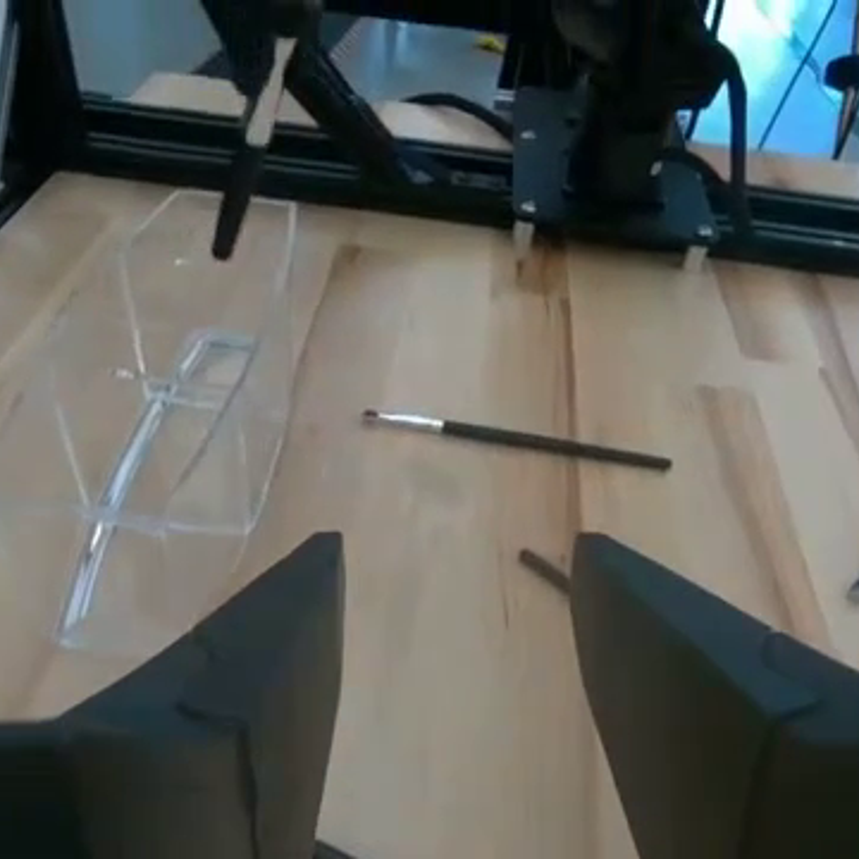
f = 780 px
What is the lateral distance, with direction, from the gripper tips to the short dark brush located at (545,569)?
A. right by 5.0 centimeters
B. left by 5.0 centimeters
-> A.
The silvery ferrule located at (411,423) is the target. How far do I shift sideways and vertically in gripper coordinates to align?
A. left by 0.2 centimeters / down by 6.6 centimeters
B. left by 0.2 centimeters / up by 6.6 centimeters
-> A.
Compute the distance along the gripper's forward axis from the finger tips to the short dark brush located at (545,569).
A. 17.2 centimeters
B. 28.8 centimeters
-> A.
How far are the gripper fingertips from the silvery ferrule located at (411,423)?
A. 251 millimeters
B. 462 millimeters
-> A.
